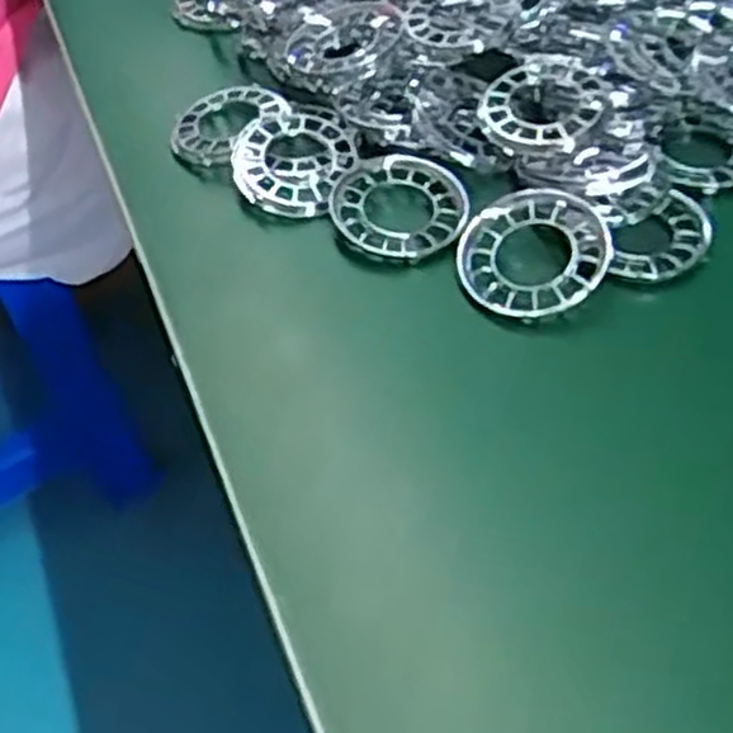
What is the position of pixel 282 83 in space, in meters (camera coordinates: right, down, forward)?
(-0.043, -0.145, 0.505)

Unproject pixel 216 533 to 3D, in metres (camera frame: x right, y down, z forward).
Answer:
(-0.176, 0.194, 1.174)

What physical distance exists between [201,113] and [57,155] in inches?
14.09

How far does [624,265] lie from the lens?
1.332 feet

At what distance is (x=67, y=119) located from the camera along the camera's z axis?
0.794 meters

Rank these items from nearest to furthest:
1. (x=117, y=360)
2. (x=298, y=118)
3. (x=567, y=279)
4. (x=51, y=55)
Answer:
(x=567, y=279) < (x=298, y=118) < (x=51, y=55) < (x=117, y=360)

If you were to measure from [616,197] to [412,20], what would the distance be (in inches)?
5.92

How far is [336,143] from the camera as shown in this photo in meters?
0.460

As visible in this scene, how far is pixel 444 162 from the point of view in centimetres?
44.6

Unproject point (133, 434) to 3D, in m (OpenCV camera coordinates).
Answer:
(-0.278, 0.081, 1.190)

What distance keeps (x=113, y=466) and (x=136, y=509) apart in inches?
2.28

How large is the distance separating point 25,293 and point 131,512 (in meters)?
0.286

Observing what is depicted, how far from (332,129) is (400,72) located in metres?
0.045

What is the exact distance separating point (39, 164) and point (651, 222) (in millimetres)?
541

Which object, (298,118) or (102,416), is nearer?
(298,118)

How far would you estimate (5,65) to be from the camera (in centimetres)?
75.9

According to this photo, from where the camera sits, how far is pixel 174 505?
1188 mm

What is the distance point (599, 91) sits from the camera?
0.456 m

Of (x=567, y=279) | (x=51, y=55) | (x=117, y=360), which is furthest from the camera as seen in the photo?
(x=117, y=360)

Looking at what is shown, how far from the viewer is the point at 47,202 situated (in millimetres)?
818

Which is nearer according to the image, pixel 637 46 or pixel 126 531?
pixel 637 46

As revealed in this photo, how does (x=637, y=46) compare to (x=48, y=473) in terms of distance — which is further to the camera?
(x=48, y=473)

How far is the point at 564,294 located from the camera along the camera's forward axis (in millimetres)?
392
